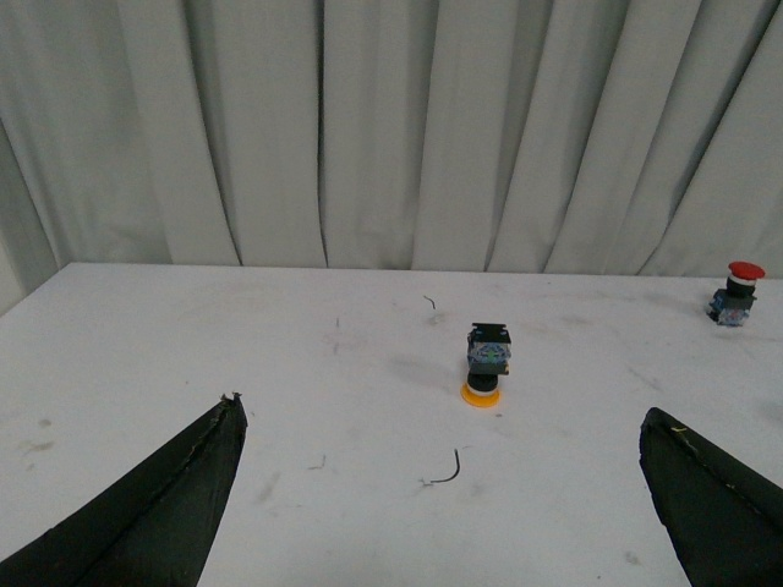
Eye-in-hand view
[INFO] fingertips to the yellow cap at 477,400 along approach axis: 0.280 meters
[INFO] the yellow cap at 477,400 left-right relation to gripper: Right
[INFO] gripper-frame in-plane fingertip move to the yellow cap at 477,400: Right by 0.074 meters, then down by 0.248 meters
